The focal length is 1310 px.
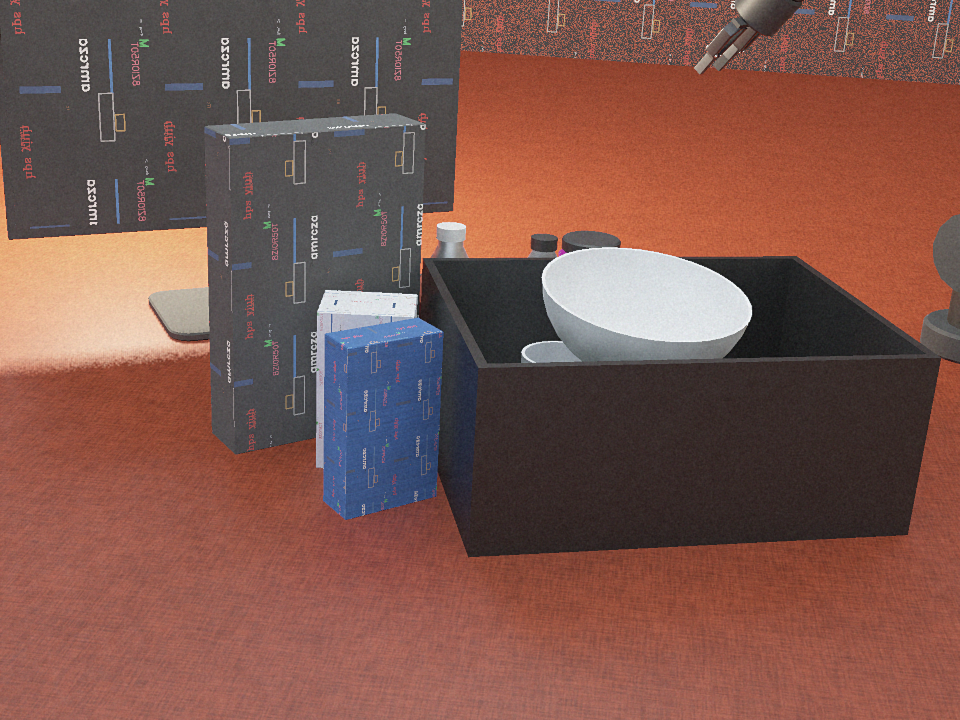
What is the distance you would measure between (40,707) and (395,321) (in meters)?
0.44

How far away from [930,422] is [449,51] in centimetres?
72.4

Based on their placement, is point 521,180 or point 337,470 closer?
point 337,470

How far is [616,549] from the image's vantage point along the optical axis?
1.11m

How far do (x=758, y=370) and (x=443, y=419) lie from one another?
0.964 feet

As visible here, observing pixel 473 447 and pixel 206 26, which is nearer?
pixel 473 447

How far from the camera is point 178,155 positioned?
60.18 inches

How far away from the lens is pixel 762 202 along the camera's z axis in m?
2.33

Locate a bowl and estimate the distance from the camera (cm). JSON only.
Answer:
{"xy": [642, 306], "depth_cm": 129.7}

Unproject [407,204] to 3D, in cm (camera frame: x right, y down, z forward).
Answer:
(-7.0, -15.1, 126.6)

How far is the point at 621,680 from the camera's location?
936 mm

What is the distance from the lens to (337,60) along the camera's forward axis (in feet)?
5.14

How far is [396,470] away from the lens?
1153 mm

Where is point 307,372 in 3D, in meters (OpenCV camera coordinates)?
(-0.167, 0.012, 1.265)

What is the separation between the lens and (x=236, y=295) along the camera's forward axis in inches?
47.07

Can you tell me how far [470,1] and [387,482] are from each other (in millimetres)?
3014

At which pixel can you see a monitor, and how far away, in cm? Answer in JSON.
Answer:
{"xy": [184, 70], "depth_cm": 149.7}

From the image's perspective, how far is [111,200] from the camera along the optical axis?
1.51 metres

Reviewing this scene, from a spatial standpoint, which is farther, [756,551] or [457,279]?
[457,279]
